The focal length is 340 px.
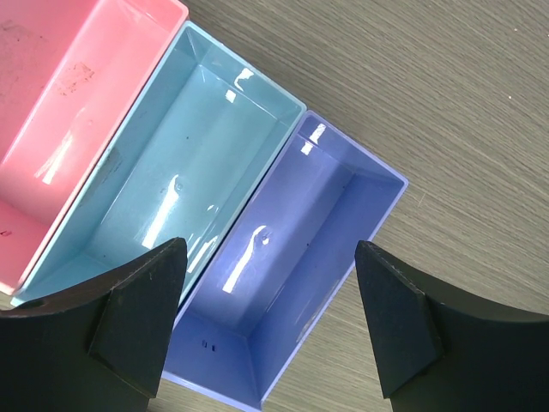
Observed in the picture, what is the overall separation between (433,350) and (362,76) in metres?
0.220

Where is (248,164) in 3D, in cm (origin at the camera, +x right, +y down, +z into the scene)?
(-2.0, -3.0, 24.5)

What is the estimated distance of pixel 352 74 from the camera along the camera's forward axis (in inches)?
9.83

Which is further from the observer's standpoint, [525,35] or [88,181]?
[525,35]

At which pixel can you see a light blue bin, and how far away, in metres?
(184, 172), 0.240 metres

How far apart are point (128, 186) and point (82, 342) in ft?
0.599

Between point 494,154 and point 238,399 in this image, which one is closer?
point 238,399

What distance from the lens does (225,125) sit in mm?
239

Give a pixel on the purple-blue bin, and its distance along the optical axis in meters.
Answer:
(339, 252), 0.217 meters

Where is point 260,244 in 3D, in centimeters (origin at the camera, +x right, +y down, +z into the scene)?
(-1.2, 3.0, 25.8)

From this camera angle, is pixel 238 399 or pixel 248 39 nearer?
pixel 238 399

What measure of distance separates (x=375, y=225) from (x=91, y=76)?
0.207m

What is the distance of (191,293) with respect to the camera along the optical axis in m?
0.184

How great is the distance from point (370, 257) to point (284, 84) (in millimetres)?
161

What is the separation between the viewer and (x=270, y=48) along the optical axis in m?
0.238

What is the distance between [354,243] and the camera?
206 mm

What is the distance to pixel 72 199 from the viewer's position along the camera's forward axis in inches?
6.54

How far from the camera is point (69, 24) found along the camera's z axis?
0.670 ft

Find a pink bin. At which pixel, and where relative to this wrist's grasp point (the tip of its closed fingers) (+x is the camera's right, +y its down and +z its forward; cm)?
[77,94], offset (-12.9, -9.2, 7.2)

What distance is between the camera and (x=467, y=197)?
281 mm
